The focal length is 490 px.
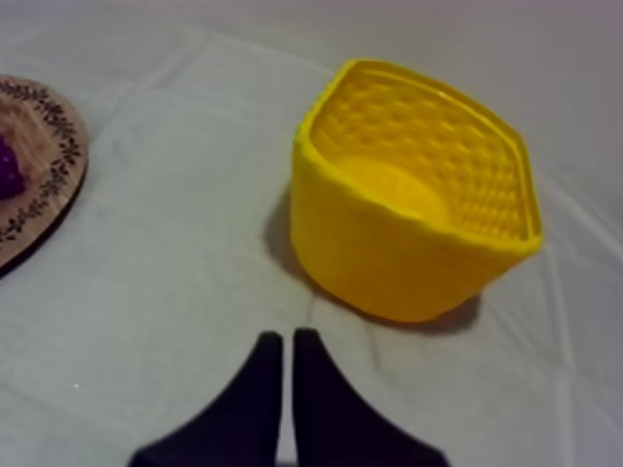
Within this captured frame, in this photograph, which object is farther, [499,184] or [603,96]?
[603,96]

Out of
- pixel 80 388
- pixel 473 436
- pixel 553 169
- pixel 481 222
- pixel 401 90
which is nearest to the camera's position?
pixel 80 388

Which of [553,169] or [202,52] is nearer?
[202,52]

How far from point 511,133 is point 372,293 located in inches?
8.34

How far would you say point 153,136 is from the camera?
16.54 inches

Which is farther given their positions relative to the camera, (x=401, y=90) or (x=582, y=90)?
(x=582, y=90)

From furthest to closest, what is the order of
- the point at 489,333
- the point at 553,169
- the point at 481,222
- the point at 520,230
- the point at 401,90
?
the point at 553,169, the point at 401,90, the point at 481,222, the point at 489,333, the point at 520,230

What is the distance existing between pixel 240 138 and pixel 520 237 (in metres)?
0.268

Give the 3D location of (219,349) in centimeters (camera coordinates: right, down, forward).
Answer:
(-5.7, 7.3, 29.3)

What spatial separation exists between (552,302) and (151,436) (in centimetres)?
36.5

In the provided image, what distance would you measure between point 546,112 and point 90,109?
56.7 cm

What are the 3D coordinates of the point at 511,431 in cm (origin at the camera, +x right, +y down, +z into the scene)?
(14.3, 14.2, 30.4)

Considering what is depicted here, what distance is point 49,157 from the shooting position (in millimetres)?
356

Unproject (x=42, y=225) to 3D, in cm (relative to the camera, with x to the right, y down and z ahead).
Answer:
(-19.0, -0.6, 30.5)

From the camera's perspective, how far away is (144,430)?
242 millimetres

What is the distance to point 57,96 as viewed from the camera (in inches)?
16.23

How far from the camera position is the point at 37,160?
0.351 meters

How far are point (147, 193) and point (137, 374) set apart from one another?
15.9 cm

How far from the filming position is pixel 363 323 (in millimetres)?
339

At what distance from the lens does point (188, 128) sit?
1.447ft

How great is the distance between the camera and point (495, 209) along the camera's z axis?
38.8 cm

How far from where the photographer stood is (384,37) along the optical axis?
1.920ft

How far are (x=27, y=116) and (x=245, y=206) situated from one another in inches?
9.05
